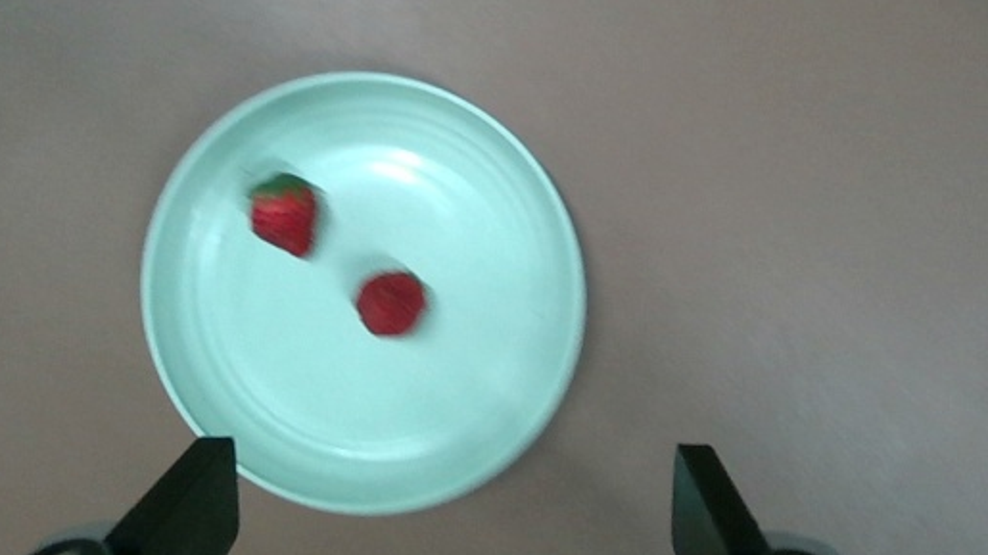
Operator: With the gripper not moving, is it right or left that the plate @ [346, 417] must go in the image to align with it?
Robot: Right.
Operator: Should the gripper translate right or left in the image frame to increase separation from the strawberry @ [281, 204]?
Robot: Right.
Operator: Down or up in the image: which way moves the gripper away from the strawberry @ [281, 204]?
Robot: Down.
